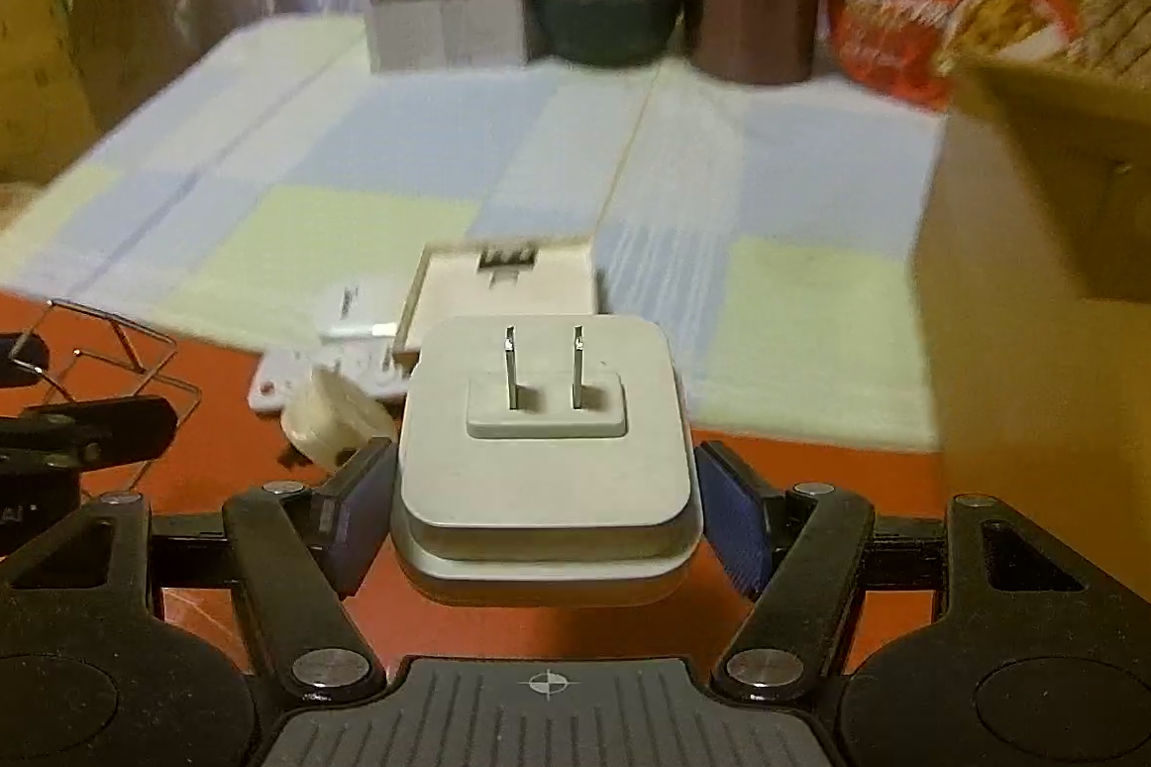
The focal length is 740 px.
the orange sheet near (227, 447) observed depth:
301 mm
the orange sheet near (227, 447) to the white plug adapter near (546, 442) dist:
230 mm
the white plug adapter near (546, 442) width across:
50 mm
